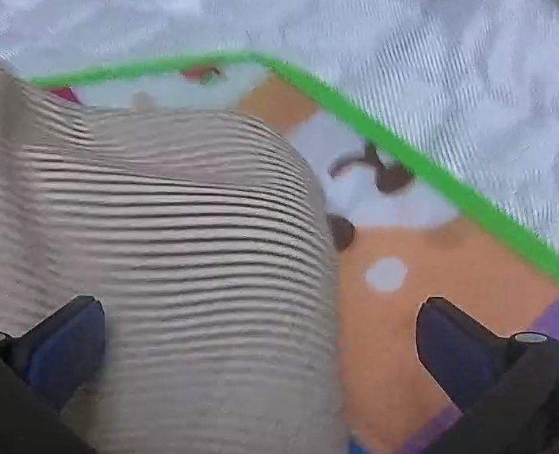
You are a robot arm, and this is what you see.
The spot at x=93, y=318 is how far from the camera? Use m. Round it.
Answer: About 0.12 m from the camera.
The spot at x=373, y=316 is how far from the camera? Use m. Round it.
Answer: About 0.22 m from the camera.
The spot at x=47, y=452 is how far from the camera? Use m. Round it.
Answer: About 0.06 m from the camera.
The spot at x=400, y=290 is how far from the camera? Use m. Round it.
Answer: About 0.23 m from the camera.
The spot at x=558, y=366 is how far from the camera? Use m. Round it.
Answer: About 0.08 m from the camera.
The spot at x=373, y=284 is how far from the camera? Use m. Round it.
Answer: About 0.23 m from the camera.
